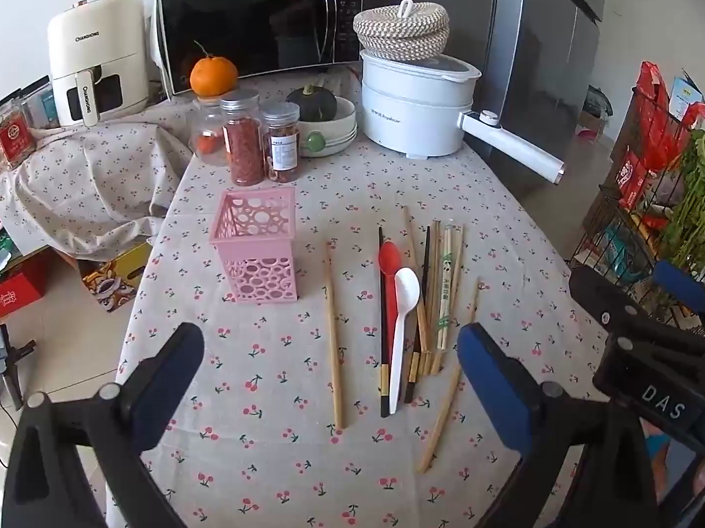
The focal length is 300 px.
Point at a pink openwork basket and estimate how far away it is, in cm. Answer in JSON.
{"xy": [250, 267], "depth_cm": 28.2}
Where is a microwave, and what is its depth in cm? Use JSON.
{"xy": [269, 18], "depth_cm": 49.4}
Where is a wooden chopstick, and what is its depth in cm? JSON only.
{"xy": [330, 283], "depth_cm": 33.8}
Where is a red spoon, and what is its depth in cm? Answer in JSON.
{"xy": [390, 261], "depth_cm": 34.9}
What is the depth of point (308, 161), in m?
0.526
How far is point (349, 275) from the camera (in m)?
0.350
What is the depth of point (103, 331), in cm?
58.5
